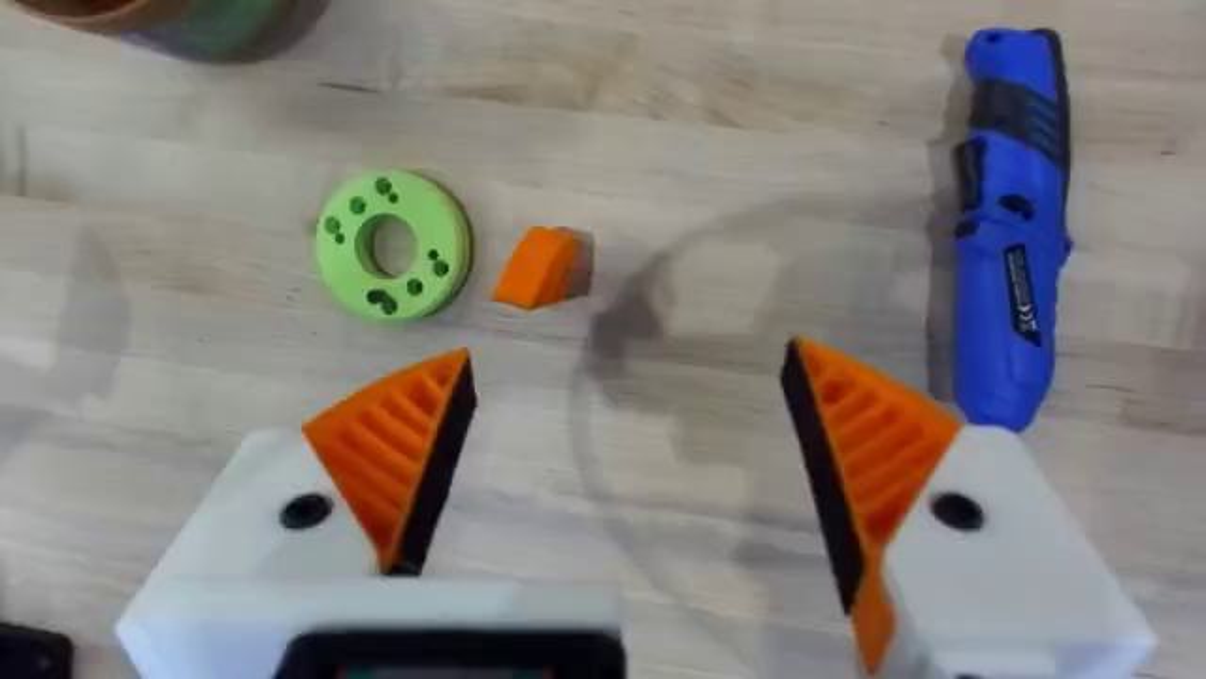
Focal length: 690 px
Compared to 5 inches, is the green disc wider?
no
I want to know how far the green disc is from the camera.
about 15.6 inches
